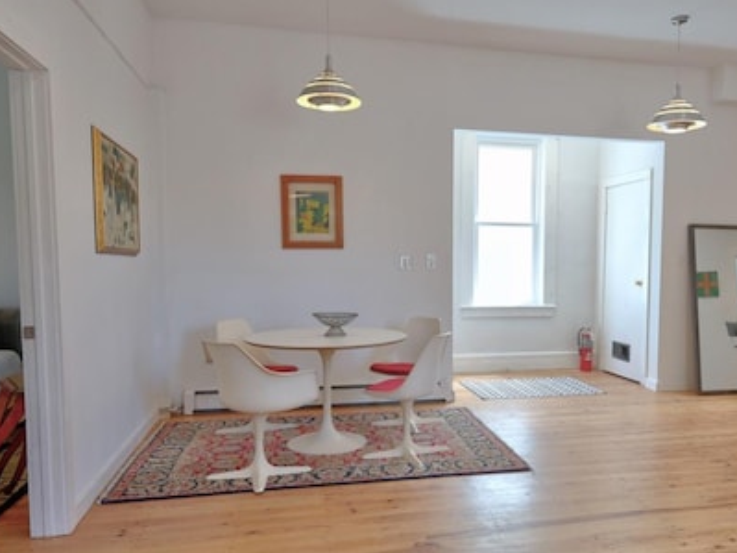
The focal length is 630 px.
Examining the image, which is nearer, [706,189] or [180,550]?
[180,550]

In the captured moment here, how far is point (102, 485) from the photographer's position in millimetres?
3358

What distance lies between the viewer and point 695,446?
150 inches

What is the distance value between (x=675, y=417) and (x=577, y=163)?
313cm

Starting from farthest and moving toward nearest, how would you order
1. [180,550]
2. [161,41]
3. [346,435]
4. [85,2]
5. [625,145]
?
[625,145]
[161,41]
[346,435]
[85,2]
[180,550]

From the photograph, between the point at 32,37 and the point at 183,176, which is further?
the point at 183,176

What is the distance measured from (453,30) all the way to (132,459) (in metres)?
3.68

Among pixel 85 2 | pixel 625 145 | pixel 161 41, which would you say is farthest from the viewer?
pixel 625 145

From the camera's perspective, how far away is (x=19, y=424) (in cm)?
362

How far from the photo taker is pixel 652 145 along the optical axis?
5574mm

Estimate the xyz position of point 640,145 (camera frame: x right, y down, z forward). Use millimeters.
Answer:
(2591, -1252, 5797)

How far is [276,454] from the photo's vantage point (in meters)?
3.84

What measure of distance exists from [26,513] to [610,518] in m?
2.75

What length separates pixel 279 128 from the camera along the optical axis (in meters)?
5.01

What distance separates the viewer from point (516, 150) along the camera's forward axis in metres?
6.64

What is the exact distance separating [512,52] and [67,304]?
3.91 meters

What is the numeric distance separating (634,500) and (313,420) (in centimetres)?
238

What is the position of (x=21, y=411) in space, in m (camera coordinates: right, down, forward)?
(-1.77, 0.70, 3.45)

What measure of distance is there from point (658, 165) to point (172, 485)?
4.73m

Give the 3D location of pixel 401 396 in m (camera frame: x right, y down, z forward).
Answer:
(0.19, 0.68, 3.53)

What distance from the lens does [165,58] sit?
4908mm

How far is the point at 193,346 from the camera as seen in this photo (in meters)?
4.96

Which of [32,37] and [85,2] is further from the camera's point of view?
[85,2]
